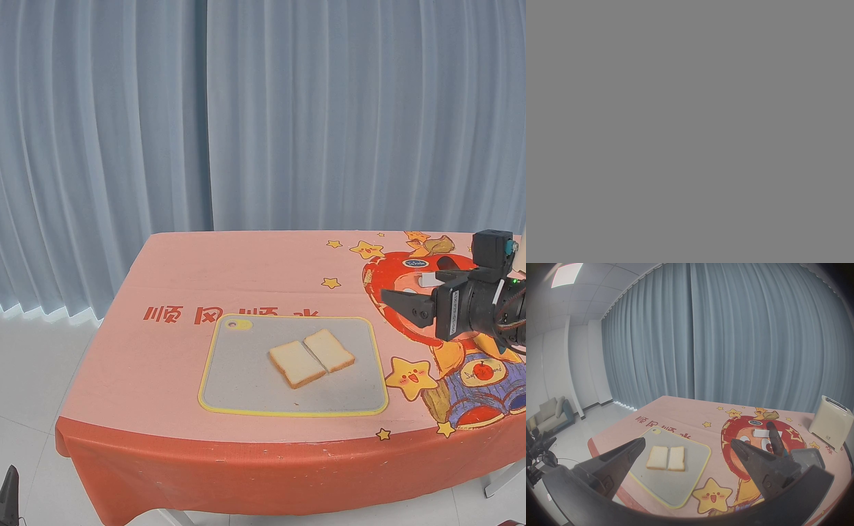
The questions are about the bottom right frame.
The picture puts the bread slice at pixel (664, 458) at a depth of 22cm.
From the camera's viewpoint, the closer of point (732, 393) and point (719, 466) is point (719, 466).
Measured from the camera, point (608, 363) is 196cm away.
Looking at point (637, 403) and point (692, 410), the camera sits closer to point (692, 410).
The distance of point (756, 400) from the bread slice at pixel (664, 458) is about 106cm.
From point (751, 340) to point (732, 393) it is 60cm.
